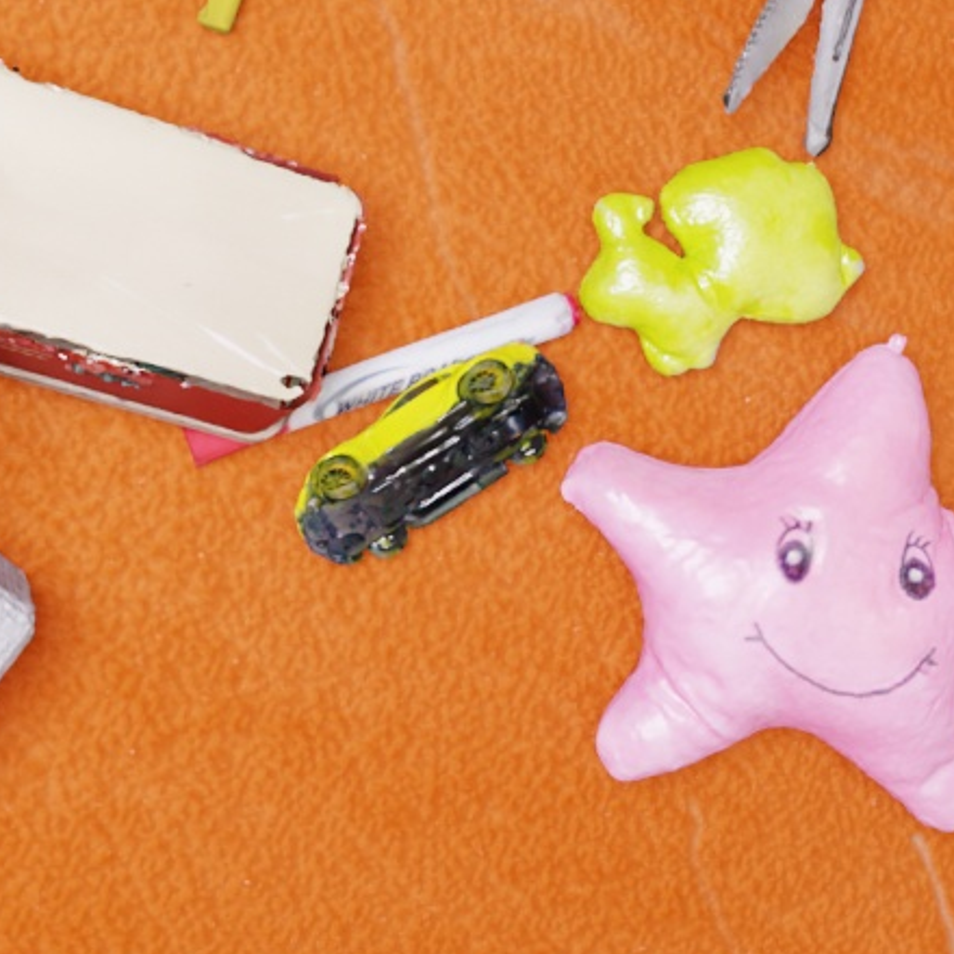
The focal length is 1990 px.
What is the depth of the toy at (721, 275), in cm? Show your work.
Edges: (580, 308), (834, 200)
True size ≈ 10.2 cm
Size in pixels = √((834 − 580)² + (308 − 200)²) = 276 px
Distance = focal length × true size / size in pixels = 1990 × 10.2 / 276 = 73.5 cm
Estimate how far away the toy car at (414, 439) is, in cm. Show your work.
Edges: (303, 537), (555, 369)
True size ≈ 10.7 cm
Size in pixels = √((555 − 303)² + (537 − 369)²) = 303 px
Distance = focal length × true size / size in pixels = 1990 × 10.7 / 303 = 70.3 cm
